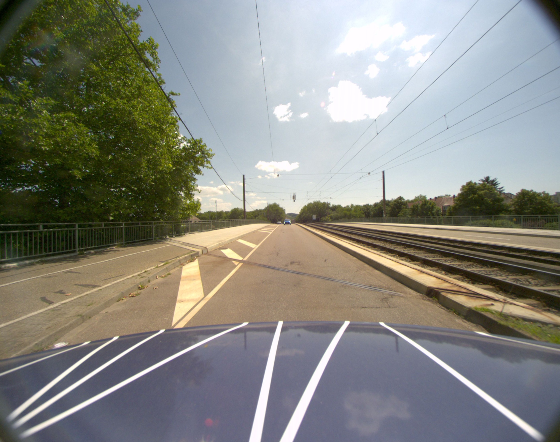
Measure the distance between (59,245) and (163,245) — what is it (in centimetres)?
386

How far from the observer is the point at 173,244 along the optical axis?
11.6m

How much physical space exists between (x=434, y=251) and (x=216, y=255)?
911 centimetres

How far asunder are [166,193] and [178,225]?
4.61 metres

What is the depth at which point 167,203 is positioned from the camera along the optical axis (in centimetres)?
1173

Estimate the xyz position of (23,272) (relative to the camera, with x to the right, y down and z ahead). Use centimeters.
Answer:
(-773, 147, 590)

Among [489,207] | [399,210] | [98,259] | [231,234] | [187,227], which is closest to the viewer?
[98,259]

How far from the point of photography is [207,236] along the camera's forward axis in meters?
16.1

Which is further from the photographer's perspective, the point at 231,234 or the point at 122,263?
the point at 231,234

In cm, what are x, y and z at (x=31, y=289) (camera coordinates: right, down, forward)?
(-562, 150, 442)

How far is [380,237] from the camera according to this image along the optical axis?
12741 mm

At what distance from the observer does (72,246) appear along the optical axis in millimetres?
8693

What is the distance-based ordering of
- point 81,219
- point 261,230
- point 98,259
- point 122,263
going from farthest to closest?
point 261,230 > point 81,219 > point 98,259 > point 122,263

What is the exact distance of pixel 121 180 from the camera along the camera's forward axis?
9.48 metres

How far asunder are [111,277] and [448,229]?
81.5 ft

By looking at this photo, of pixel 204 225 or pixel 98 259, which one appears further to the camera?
pixel 204 225

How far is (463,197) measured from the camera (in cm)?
6206

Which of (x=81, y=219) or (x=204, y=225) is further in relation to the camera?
(x=204, y=225)

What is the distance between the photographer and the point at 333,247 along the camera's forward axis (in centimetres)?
1013

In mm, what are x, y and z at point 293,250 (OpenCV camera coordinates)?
(600, 1317, 9640)

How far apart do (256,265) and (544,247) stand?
12476 millimetres

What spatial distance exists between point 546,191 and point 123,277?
3592 inches

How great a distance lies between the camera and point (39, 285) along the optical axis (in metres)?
4.67
